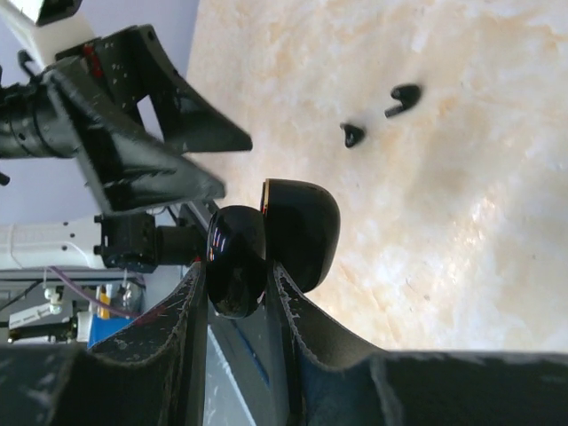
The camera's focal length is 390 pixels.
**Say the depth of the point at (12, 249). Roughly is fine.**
~46 cm

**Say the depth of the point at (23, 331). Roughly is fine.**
~124 cm

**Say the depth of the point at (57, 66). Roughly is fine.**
~21 cm

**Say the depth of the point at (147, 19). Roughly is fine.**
~70 cm

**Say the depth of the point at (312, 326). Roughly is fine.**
~9 cm

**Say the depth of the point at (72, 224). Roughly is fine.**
~49 cm

